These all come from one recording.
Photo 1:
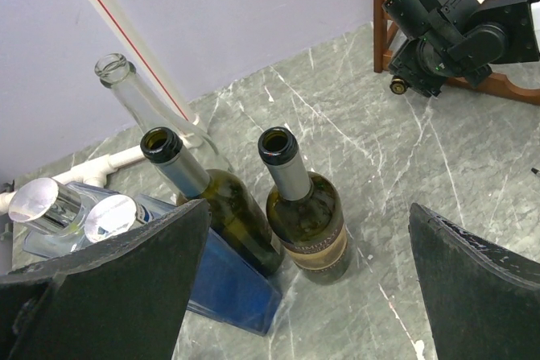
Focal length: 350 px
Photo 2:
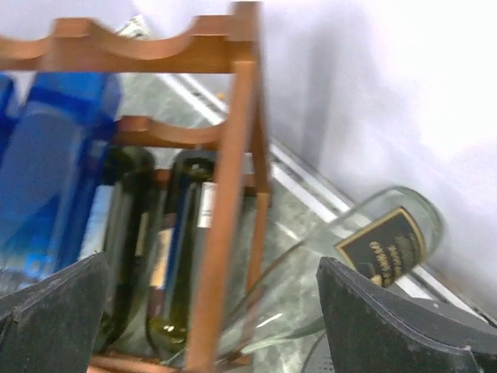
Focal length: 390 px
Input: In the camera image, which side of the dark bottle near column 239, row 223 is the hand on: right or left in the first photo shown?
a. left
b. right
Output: b
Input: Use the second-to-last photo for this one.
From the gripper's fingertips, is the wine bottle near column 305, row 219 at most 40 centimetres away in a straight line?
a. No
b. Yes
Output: b
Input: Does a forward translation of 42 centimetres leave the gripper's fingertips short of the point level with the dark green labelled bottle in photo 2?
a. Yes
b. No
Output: b
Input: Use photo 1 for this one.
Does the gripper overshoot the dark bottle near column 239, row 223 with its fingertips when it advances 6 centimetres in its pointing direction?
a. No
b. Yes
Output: a
